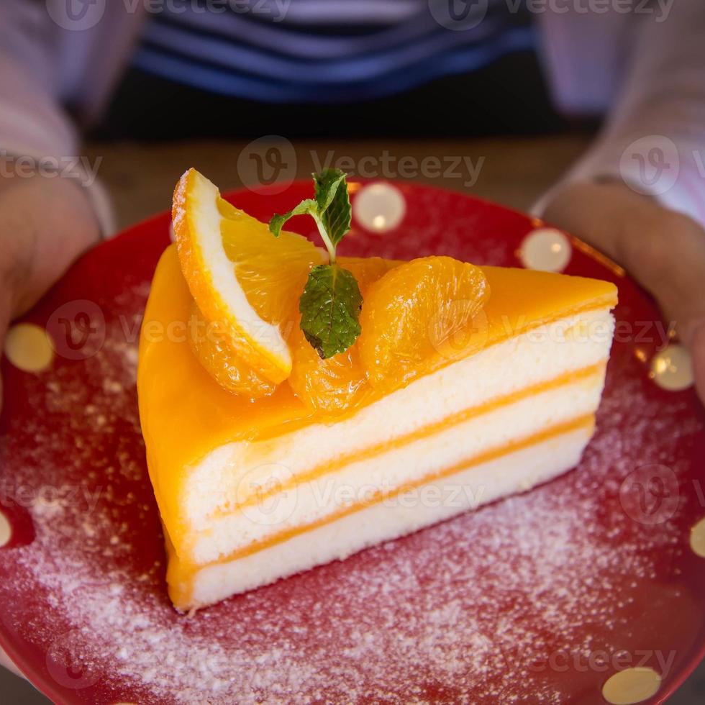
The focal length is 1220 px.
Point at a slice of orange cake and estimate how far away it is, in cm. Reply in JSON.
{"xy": [345, 390], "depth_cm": 30.0}
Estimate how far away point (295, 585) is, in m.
0.319
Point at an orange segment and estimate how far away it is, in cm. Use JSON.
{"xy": [239, 275], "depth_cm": 29.4}
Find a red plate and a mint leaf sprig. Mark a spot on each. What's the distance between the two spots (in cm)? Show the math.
Red plate: pixel (374, 602), depth ≈ 30.8 cm
Mint leaf sprig: pixel (327, 279), depth ≈ 29.0 cm
Gap across the image ≈ 8.1 cm
Depth gap = 30.8 − 29.0 = 1.8 cm
Total distance = √(gap across the image² + depth gap²) = √(8.1² + 1.8²) = 8.3 cm
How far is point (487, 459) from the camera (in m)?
0.342
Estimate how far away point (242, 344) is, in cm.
28.6
